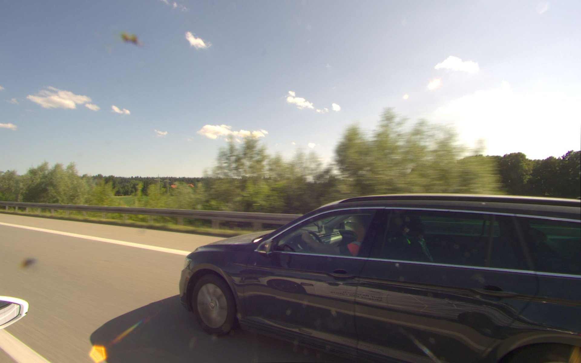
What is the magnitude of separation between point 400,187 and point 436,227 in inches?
360

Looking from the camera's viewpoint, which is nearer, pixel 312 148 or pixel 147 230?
pixel 147 230

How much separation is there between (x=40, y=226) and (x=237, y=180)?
34.0 feet

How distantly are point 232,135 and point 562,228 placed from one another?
55.5ft

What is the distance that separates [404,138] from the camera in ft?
49.6

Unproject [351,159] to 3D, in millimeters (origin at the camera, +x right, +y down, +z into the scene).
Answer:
(2523, -1084, 12365)

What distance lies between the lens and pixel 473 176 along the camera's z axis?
36.3ft

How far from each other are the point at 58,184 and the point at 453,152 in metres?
35.1

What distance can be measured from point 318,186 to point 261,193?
3.86 m

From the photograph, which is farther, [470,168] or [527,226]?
[470,168]

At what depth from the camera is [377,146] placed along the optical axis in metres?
13.2

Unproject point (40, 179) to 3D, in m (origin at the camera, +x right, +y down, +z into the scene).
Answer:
(-27.18, -0.74, 32.18)

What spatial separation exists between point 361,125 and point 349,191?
3.03 metres

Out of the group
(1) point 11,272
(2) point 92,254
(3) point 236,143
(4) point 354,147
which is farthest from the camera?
(3) point 236,143

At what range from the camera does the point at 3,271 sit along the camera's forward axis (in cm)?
549

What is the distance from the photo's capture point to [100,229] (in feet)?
37.3

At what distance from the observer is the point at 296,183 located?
1565cm

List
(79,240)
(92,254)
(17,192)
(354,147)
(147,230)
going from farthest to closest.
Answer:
(17,192), (354,147), (147,230), (79,240), (92,254)

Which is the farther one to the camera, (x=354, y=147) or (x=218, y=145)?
(x=218, y=145)

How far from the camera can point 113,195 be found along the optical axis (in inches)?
908

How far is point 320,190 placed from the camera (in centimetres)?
1711

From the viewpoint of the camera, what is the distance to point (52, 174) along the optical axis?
108ft

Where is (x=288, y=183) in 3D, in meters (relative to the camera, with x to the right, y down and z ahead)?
(-0.15, -0.19, 16.59)
